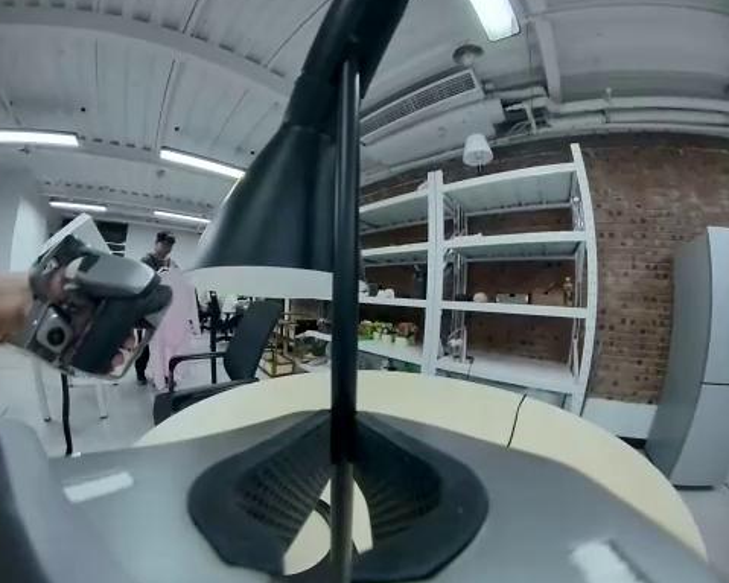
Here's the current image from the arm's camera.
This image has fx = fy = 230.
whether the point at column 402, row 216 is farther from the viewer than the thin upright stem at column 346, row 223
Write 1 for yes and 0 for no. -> 1
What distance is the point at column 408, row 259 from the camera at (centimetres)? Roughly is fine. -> The camera sees the point at column 408, row 259 at a depth of 227 cm.
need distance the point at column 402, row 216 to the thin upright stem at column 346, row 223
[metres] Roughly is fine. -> A string stretched from the point at column 402, row 216 to the thin upright stem at column 346, row 223 would measure 2.25 m.
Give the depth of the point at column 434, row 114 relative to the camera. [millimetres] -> The camera is separated from the point at column 434, row 114 by 1615 mm.
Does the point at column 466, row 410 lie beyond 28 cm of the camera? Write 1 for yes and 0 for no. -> 1
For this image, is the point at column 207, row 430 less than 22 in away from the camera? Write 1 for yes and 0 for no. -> 1
